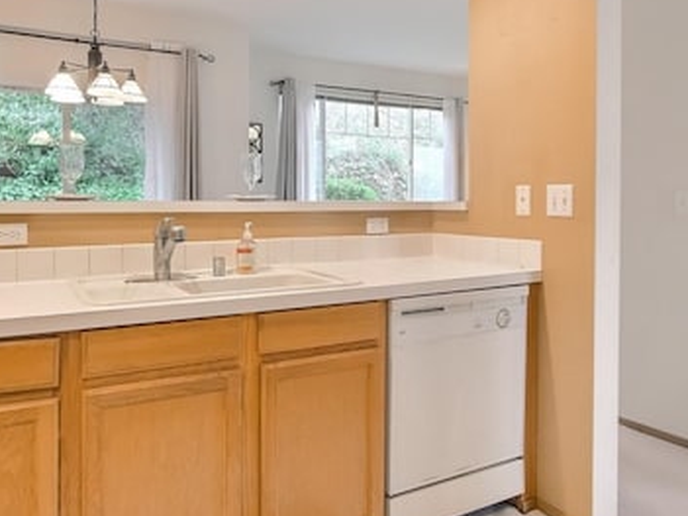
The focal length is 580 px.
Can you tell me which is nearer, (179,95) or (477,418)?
(477,418)

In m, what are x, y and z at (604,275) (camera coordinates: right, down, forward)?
(0.89, 0.05, 2.04)

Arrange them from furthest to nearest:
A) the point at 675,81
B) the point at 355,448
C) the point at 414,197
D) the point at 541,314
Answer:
the point at 414,197 → the point at 675,81 → the point at 541,314 → the point at 355,448

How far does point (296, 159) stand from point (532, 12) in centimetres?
391

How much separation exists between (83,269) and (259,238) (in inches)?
25.8

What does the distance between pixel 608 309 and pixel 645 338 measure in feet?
3.72

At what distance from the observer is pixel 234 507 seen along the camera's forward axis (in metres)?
1.67

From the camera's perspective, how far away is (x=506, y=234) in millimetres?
2360

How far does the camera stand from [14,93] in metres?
4.13

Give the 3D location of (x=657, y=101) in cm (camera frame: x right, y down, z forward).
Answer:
(153, -77, 283)

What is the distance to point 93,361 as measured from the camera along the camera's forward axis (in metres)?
1.44

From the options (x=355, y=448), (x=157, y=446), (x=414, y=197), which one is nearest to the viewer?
(x=157, y=446)

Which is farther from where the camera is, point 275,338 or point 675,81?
point 675,81

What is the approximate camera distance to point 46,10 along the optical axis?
4.12 meters

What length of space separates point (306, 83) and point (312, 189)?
111cm

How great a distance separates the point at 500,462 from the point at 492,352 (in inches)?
15.9

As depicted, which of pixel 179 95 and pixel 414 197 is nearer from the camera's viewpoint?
pixel 179 95

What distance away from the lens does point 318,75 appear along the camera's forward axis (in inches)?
239

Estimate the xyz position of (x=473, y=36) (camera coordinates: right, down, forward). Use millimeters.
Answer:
(551, -951, 2429)

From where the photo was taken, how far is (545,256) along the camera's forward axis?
2.19m

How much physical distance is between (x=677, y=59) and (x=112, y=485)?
2903mm

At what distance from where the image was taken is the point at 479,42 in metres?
2.39

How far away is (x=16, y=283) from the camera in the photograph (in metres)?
1.82
